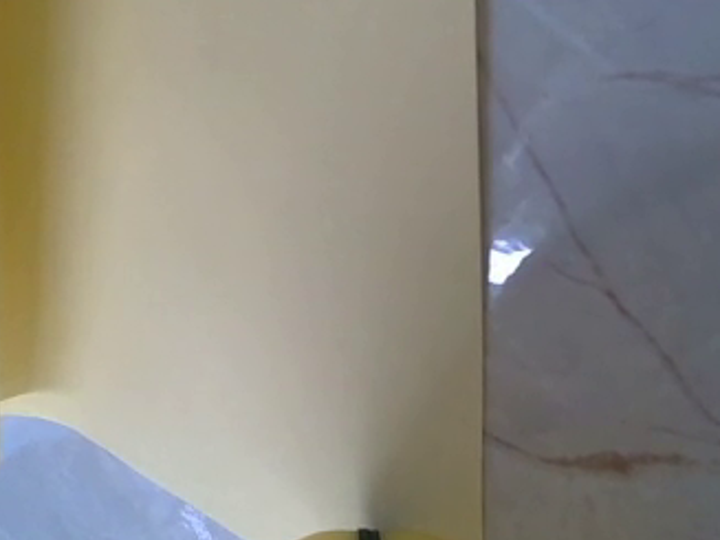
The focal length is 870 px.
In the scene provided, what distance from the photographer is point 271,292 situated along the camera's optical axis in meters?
0.09

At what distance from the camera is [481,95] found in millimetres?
61

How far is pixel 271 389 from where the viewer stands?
0.09m

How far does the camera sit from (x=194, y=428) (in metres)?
0.11

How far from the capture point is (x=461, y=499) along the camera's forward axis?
8.1 centimetres

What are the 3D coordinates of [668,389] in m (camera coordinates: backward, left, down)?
(-0.061, -0.022, 0.008)

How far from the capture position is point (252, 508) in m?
0.11

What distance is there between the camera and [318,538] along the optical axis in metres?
0.09

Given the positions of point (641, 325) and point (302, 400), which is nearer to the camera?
point (641, 325)

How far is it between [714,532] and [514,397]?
1.8 centimetres

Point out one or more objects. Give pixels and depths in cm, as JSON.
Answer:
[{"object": "sheet", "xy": [216, 117], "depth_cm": 7.9}]

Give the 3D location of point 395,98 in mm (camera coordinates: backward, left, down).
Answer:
(-66, -3, -13)

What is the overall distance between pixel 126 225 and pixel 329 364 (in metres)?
0.03

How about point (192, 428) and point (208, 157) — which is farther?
point (192, 428)

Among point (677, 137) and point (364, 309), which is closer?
point (677, 137)

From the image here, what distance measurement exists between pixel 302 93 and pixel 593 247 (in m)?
0.03

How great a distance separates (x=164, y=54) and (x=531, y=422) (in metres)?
0.05

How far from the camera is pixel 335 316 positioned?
81 millimetres
